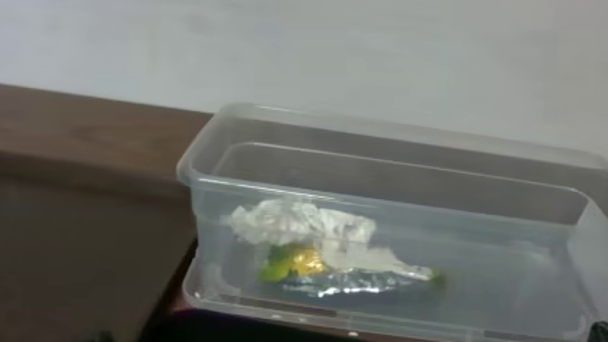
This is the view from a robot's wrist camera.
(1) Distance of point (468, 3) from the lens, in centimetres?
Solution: It's 52.3 centimetres away.
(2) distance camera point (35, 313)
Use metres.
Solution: About 0.309 metres from the camera.
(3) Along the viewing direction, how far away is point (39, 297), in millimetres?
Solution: Maybe 322 millimetres.
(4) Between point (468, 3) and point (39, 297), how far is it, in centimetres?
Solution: roughly 49.6 centimetres
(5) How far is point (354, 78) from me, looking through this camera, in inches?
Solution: Roughly 22.9 inches from the viewpoint.
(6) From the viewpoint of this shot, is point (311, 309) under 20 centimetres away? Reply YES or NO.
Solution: NO
